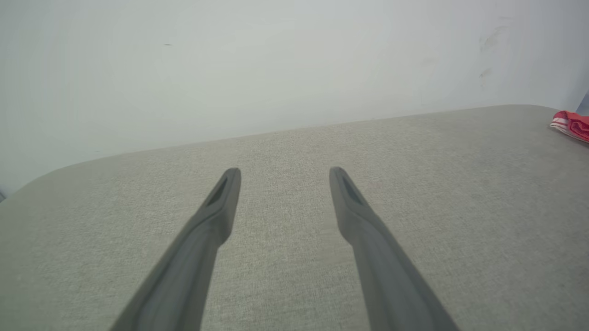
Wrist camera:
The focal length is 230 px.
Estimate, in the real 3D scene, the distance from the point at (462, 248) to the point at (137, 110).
68.4cm

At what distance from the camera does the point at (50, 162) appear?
59.1cm

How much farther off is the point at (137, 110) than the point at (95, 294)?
37.6cm

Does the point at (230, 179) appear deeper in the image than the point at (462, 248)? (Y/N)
N

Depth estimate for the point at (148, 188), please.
30.6cm

